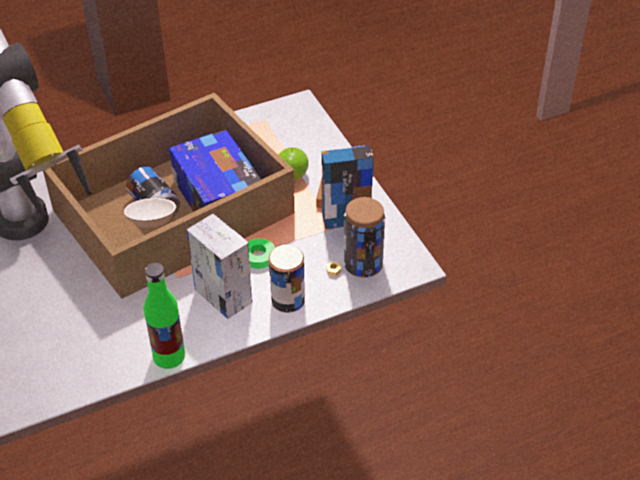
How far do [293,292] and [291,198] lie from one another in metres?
0.263

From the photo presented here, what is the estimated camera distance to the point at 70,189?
7.327ft

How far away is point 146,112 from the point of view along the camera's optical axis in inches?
148.34

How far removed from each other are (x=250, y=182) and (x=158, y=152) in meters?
0.264

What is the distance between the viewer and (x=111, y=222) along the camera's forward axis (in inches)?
87.51

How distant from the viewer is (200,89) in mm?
3855

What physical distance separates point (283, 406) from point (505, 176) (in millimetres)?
1134

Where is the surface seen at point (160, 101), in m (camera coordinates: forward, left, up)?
(3.794, 0.552, 0.480)

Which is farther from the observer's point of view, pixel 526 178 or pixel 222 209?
pixel 526 178

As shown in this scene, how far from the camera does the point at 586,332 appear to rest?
307.3 centimetres

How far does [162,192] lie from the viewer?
2185 millimetres

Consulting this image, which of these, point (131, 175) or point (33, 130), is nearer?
point (33, 130)

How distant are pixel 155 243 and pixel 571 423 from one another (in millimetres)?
1348

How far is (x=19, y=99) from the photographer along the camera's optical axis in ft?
5.817

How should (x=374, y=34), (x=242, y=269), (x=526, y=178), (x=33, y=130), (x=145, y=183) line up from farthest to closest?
(x=374, y=34) → (x=526, y=178) → (x=145, y=183) → (x=242, y=269) → (x=33, y=130)

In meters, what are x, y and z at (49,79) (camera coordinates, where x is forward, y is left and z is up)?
(3.901, 0.963, 0.572)

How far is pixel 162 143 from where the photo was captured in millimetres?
2309
